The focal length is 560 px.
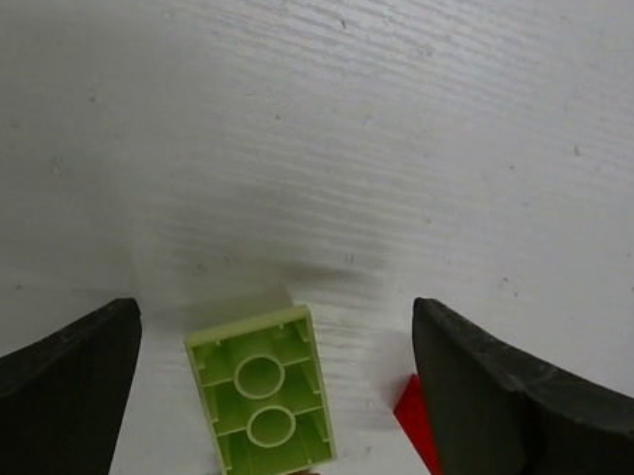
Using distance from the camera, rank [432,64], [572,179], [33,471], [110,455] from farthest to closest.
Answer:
[572,179]
[432,64]
[110,455]
[33,471]

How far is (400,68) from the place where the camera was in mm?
147

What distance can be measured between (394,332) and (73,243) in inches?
3.77

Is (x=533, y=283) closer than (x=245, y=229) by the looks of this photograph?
No

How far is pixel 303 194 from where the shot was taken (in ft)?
0.495

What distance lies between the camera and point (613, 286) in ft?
0.614

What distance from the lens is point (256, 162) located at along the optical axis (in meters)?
0.145

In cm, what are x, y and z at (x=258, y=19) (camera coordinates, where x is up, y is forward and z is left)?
(5.3, 13.5, 1.4)

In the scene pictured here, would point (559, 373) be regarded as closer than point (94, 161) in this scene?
Yes

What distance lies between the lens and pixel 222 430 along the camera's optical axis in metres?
0.144

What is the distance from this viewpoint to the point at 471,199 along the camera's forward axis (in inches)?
6.45

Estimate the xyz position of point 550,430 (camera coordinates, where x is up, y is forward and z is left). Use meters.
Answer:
(-0.024, 0.070, -0.029)

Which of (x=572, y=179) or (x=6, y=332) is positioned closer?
(x=6, y=332)

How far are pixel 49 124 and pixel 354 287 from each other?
9.2 centimetres

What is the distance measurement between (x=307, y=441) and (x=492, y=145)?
9.8 cm

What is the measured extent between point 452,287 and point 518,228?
0.027m

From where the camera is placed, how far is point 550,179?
168 mm

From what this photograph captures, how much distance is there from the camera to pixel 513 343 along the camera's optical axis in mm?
184

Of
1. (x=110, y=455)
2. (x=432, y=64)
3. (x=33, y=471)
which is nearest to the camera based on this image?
(x=33, y=471)

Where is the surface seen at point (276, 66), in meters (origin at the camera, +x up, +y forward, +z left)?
(0.043, 0.139, 0.010)

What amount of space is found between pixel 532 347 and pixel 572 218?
0.045m

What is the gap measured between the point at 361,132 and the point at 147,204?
0.059 m

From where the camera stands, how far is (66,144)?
0.132m
